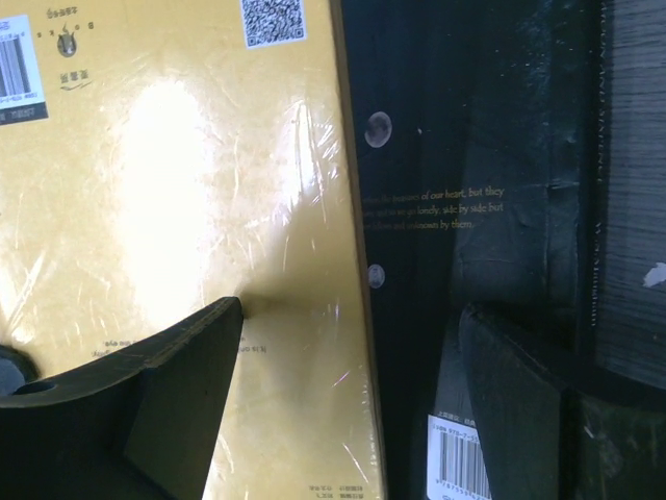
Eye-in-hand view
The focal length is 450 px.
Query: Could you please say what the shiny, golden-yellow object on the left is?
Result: It is a book that appears to be wrapped in clear plastic.
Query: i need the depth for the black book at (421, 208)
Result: about 16 centimetres
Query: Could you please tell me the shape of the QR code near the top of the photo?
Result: Roughly square
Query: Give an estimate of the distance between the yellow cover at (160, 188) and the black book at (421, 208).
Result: about 9 centimetres
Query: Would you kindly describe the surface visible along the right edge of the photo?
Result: It is a dark grey surface with a fine, streaky grain, and it has a small pale mark on it.
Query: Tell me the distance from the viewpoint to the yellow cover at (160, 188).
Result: about 15 centimetres
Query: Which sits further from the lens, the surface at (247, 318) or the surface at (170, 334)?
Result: the surface at (247, 318)
